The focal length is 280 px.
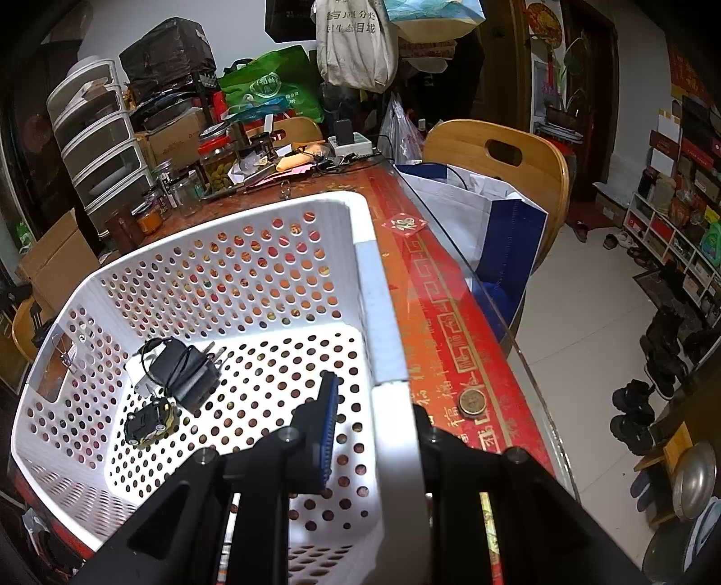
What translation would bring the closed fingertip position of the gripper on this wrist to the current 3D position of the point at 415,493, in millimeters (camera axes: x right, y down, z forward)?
(14, 13, -68)

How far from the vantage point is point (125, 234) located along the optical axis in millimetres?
497

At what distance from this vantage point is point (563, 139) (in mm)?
1234

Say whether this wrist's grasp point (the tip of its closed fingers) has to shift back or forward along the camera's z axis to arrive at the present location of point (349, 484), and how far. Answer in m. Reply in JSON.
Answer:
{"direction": "forward", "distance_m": 0.031}

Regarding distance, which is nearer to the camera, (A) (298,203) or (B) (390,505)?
(B) (390,505)

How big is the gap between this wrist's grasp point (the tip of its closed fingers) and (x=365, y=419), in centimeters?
7.6

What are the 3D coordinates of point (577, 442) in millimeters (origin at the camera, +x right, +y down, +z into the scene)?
(843, 512, 713)

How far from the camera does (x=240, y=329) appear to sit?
251 millimetres

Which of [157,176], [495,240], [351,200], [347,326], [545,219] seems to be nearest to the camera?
[351,200]

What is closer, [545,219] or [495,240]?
[545,219]

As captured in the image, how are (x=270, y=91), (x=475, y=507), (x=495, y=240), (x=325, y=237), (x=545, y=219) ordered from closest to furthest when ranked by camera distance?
1. (x=475, y=507)
2. (x=325, y=237)
3. (x=545, y=219)
4. (x=495, y=240)
5. (x=270, y=91)

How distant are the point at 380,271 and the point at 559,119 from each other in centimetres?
215.8

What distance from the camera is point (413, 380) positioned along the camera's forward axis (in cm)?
21.1

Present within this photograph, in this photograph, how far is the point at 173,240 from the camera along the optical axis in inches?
7.47

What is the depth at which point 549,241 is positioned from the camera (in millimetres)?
396

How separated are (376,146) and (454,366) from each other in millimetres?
778

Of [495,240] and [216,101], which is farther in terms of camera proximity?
[216,101]

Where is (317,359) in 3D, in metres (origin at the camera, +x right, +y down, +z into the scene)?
(-0.032, 0.041, 0.220)

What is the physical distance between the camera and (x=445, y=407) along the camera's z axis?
0.627 ft

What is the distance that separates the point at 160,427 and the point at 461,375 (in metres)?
0.255

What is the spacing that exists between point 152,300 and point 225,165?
505mm

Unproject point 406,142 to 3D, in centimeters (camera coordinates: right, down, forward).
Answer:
(14.6, -49.2, 70.4)

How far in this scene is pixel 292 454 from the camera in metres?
0.077

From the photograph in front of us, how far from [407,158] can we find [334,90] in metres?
0.543

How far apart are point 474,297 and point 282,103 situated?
1070mm

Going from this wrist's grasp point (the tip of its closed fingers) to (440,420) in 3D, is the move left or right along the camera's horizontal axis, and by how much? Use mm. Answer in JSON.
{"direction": "right", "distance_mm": 60}

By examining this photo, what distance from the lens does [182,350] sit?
0.217 meters
